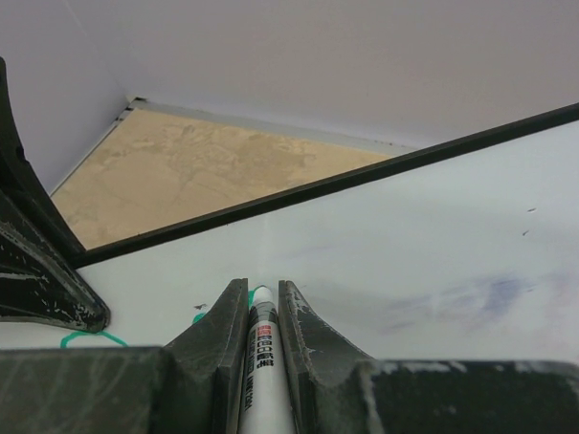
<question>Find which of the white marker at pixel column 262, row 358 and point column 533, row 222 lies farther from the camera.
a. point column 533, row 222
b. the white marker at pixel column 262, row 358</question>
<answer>a.</answer>
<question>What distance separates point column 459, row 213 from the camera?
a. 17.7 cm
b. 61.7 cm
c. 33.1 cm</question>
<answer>a.</answer>
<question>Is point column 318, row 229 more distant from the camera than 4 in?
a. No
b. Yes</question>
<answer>b.</answer>
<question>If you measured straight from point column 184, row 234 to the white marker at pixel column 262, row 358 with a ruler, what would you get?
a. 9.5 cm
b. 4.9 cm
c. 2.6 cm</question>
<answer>a.</answer>
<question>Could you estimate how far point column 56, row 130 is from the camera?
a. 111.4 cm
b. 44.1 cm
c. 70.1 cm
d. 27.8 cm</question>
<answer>c.</answer>
